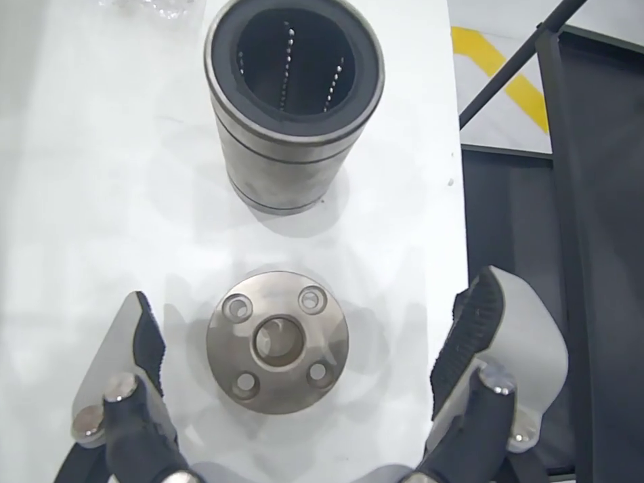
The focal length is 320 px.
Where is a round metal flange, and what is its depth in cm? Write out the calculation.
Location: (277, 342)
Opposite edges: (226, 394), (328, 292)
Apparent size = √((328 - 226)² + (394 - 292)²) = 144 px
Actual size ≈ 5.5 cm
Distance = focal length · actual size / apparent size = 320 · 5.5 / 144 = 12.2 cm
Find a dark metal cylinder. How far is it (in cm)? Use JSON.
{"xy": [289, 99], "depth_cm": 13.1}
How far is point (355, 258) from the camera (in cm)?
15.8
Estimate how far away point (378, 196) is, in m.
0.162
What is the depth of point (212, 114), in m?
0.154
